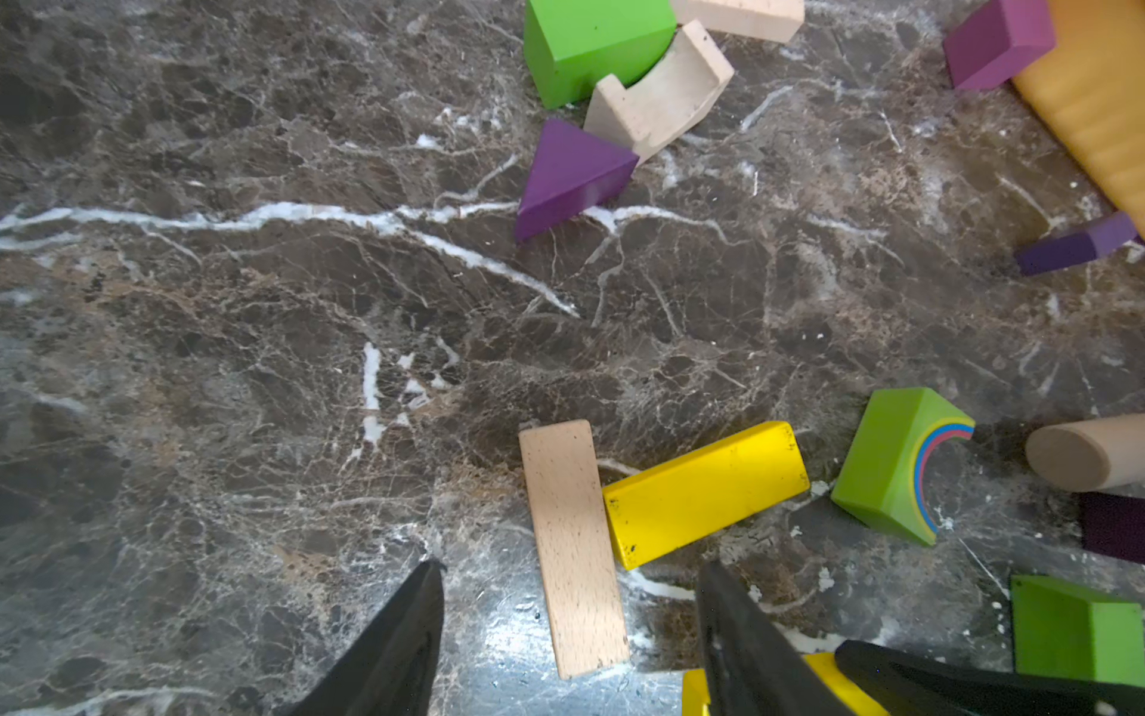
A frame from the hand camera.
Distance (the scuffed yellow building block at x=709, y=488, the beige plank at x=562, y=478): 6.3 centimetres
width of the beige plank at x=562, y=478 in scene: 2.8 centimetres
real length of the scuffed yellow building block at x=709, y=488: 9.0 centimetres
